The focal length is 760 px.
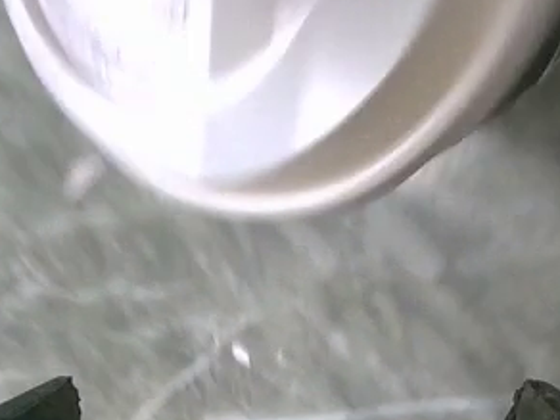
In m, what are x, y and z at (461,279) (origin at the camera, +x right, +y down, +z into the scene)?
(0.052, 0.020, 0.213)

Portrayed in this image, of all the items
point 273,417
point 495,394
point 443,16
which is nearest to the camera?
point 443,16

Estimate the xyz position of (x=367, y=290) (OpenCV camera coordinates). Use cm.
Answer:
(2.7, 2.5, 22.8)

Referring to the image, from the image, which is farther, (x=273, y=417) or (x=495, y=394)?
(x=273, y=417)

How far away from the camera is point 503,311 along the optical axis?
0.680ft

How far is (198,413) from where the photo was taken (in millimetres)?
268

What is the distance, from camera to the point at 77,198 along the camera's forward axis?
0.932ft

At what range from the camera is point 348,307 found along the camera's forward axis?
0.232m

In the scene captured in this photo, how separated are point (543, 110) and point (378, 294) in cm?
7.1

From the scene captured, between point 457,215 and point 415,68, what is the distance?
123mm

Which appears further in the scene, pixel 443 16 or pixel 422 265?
pixel 422 265

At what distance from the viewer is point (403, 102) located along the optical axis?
9.6cm

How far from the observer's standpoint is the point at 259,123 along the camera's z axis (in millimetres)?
104

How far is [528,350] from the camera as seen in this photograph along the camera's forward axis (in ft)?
0.671

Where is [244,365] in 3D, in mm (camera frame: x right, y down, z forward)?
(-12, 53, 255)

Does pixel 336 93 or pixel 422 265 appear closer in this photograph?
pixel 336 93

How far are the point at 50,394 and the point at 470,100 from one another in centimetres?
8.7

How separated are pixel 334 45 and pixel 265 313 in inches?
6.33

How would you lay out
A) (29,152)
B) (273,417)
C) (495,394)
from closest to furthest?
(495,394), (273,417), (29,152)

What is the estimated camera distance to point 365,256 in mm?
227

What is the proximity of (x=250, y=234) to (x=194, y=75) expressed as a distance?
14.1 cm

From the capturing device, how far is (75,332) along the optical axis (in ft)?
0.963

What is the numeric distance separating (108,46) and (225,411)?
0.174 m
